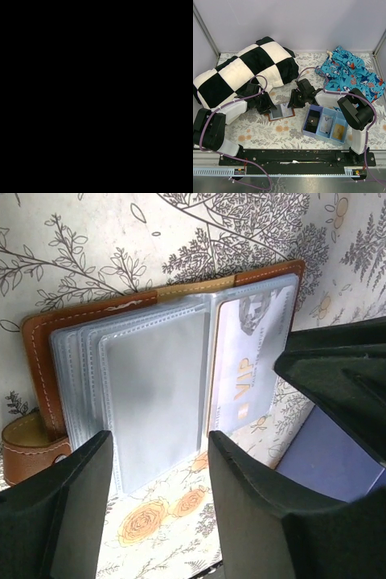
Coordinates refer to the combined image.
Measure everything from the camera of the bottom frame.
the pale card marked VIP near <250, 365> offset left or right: right by 50 mm
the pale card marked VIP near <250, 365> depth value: 197 mm
